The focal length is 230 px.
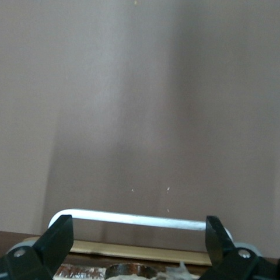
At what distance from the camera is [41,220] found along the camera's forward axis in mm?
345

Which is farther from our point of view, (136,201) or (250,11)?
(250,11)

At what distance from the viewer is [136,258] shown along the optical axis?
7.66 inches

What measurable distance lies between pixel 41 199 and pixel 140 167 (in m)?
0.157

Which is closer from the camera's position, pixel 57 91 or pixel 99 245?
pixel 99 245

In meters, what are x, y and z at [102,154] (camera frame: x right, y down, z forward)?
(-0.057, 0.022, 0.353)

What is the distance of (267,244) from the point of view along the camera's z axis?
1.066 feet

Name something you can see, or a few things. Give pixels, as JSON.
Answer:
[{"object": "white bar handle", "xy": [140, 219]}]

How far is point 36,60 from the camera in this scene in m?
0.378

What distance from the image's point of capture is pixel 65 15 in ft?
1.267

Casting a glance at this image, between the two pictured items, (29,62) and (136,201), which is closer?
(136,201)

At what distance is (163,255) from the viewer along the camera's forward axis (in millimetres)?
197

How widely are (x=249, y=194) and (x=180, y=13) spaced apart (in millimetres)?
316

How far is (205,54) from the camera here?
0.367 meters

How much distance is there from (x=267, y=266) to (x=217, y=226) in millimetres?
35

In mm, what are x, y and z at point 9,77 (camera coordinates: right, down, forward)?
(-209, -100, 376)

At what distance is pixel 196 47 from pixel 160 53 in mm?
61

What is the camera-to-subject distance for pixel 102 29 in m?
0.380
